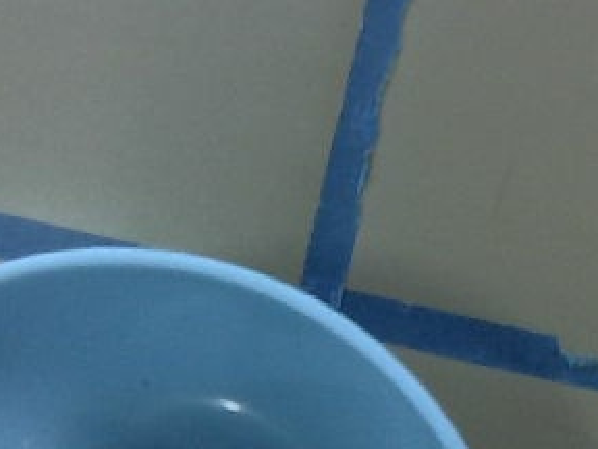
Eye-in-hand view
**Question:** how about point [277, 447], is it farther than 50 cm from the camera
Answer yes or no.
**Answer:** no

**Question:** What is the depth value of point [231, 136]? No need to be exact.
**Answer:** 24 cm

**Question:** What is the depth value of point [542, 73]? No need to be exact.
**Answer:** 23 cm

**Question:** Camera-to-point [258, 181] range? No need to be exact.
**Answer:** 24 cm

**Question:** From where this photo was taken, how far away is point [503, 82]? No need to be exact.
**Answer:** 24 cm

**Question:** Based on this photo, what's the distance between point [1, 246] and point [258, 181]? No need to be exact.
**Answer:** 7 cm

